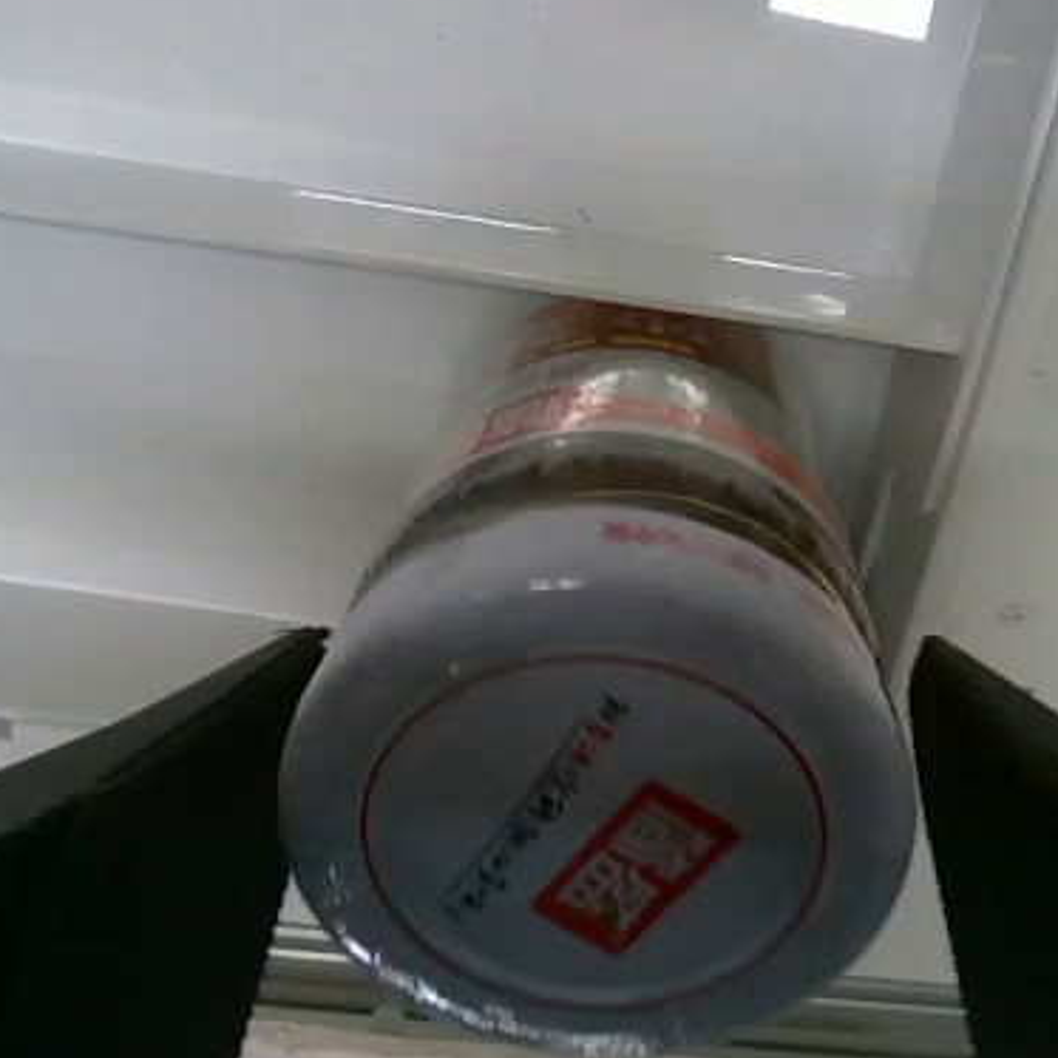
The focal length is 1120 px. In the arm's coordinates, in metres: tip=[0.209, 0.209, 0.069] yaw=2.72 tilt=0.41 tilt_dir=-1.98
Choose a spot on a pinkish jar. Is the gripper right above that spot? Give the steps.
Pinkish jar: pixel (602, 821)
Spot straight below the gripper: (617, 662)
Error right in the picture ≈ 0.001 m
Error up in the picture ≈ 0.012 m (measured parallel to the ground, though from here the point appears below the landing spot)
Picture right, in the arm's axes = (cos(yaw), sin(yaw)) = (cos(2.72), sin(2.72)) = (-0.912, 0.409)
Picture up, in the arm's axes = (-sin(yaw), cos(yaw)) = (-0.409, -0.912)
Move = error right · picture right + error up · picture up = 0.001 · (-0.912, 0.409) + 0.012 · (-0.409, -0.912) = (-0.006, -0.011) m
New position = tip + move = (0.209, 0.209) + (-0.006, -0.011) = (0.203, 0.198) m
Length of the move = √((-0.006)² + (-0.011)²) = 0.013 m
Lined up (within 0.02 m)? 0.013 < 0.02, so yes
